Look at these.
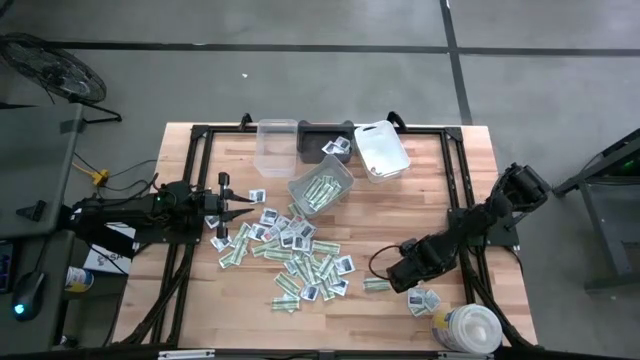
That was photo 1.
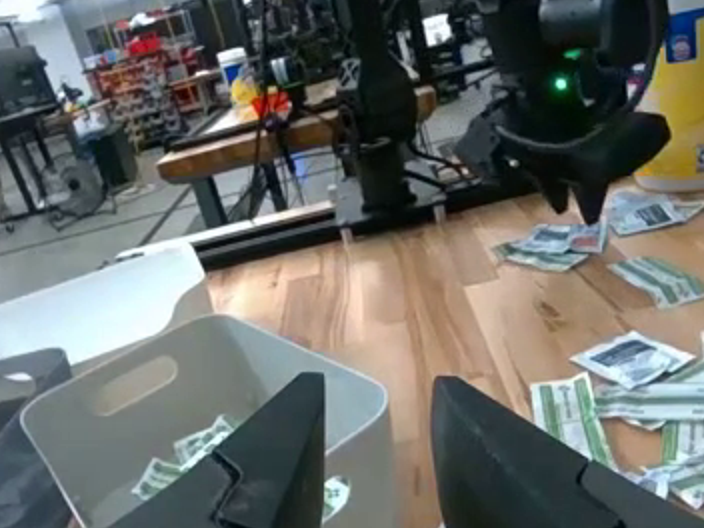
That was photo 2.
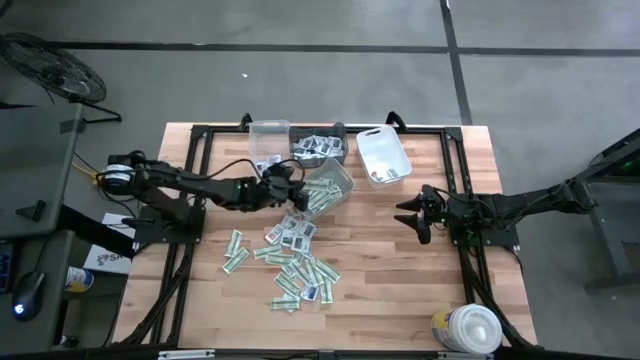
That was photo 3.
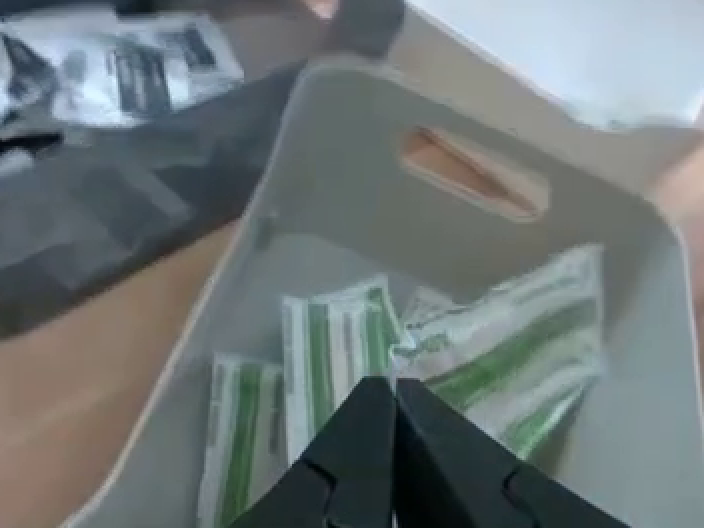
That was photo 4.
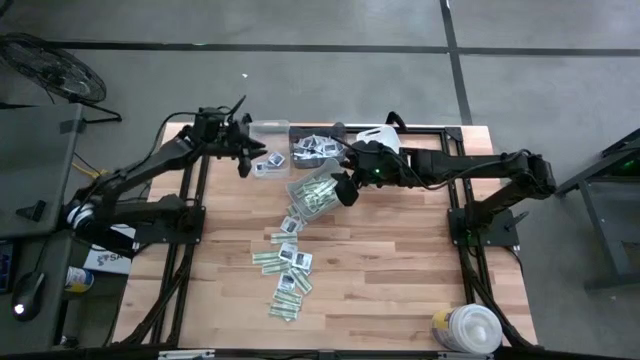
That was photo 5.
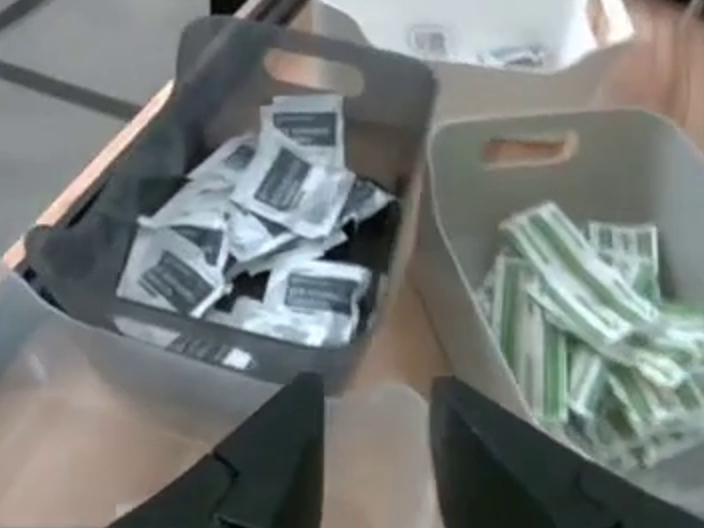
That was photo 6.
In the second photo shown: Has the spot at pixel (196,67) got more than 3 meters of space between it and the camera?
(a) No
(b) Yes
b
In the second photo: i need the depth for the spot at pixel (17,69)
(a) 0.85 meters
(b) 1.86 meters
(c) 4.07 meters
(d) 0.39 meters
c
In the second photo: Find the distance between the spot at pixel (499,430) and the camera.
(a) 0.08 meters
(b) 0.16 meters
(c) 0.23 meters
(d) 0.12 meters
a
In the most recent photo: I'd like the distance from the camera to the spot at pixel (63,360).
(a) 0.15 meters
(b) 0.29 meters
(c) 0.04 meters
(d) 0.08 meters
b
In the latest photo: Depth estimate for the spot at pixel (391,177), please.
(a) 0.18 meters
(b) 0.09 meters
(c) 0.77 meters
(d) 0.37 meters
d
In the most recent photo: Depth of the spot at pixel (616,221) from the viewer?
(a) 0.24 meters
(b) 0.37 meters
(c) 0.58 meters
b
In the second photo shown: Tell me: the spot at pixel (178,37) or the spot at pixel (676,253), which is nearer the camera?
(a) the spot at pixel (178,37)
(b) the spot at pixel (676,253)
b
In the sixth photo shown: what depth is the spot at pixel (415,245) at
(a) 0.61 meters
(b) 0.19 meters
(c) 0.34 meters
c
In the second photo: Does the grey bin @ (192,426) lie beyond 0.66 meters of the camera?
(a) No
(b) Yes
a
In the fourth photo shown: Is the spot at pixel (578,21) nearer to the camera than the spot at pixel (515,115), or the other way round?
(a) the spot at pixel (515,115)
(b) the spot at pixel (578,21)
a
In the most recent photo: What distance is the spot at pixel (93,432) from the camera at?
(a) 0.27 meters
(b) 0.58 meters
a
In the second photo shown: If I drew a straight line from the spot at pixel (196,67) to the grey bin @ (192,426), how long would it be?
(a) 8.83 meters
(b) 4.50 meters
b
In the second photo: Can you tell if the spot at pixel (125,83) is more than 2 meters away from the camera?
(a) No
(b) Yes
b
